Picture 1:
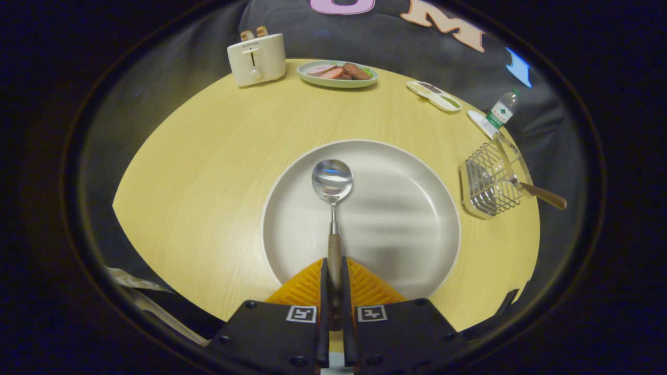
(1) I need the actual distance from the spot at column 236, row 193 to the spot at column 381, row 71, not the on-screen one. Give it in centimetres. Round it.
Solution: around 60 centimeters
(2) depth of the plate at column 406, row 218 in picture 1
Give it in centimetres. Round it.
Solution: around 18 centimeters
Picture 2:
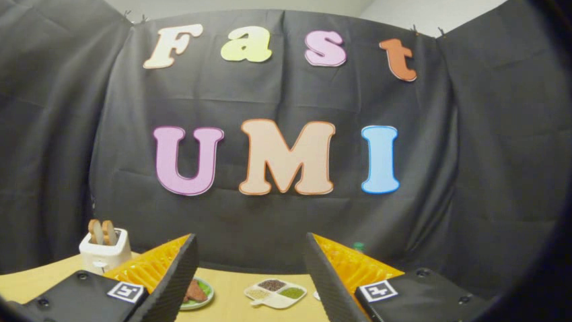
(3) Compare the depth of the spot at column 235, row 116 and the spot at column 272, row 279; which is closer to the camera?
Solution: the spot at column 272, row 279
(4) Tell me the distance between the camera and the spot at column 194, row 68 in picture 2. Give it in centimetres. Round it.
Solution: around 78 centimeters
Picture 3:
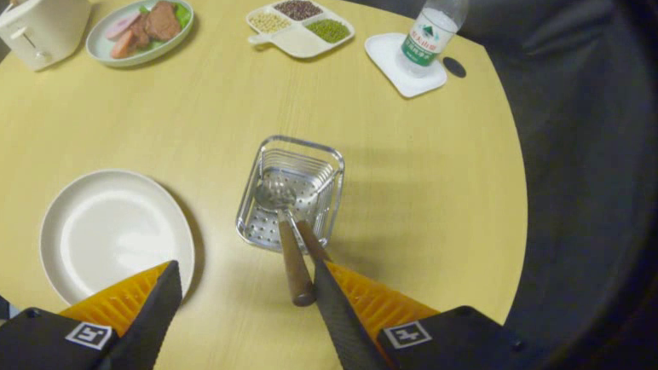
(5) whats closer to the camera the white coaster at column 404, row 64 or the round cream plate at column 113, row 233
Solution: the round cream plate
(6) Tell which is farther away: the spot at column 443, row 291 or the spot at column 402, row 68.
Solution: the spot at column 402, row 68
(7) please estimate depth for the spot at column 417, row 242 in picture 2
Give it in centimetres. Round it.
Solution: around 78 centimeters
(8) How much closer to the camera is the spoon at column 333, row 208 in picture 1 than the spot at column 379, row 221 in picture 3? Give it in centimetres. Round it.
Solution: 16 centimeters
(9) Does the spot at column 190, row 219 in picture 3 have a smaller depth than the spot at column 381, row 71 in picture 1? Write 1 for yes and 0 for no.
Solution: 1
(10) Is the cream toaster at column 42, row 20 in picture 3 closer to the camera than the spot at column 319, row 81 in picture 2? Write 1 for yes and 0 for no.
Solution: 1
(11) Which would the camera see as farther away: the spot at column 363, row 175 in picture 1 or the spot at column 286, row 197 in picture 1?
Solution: the spot at column 363, row 175 in picture 1
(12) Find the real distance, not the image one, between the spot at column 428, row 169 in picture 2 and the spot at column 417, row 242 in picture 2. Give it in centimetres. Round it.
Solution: around 36 centimeters
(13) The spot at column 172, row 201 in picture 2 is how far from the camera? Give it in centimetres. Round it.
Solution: around 74 centimeters
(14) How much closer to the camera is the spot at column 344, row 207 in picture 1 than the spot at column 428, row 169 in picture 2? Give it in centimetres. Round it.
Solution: 61 centimeters
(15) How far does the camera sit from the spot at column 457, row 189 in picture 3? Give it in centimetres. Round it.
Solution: around 37 centimeters
